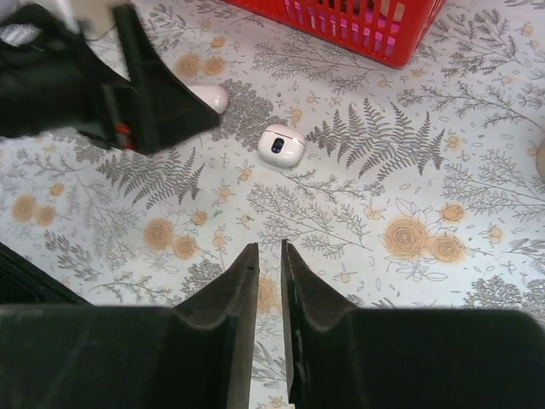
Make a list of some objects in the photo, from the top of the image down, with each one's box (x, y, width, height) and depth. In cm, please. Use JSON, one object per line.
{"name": "red plastic basket", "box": [225, 0, 220, 67], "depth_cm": 36.0}
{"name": "white computer mouse", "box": [258, 124, 48, 43], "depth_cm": 38.4}

